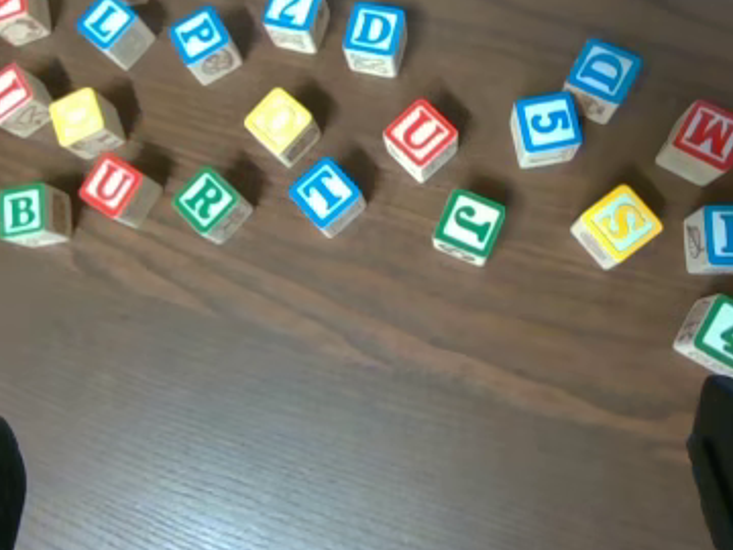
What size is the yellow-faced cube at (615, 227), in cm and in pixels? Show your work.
True size: about 3.6 cm
Edges: (588, 250), (645, 204)
Size in pixels = sqrt((645 - 588)^2 + (250 - 204)^2) = 73 px
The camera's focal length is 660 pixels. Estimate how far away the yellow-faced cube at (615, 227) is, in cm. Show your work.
Depth = focal length * true size / size in pixels = 660 * 3.6 / 73 = 32.5 cm
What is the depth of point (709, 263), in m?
0.322
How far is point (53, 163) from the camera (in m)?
0.428
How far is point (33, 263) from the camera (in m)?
0.414
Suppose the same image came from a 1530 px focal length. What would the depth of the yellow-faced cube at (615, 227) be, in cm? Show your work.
Depth = focal length * true size / size in pixels = 1530 * 3.6 / 73 = 75.5 cm
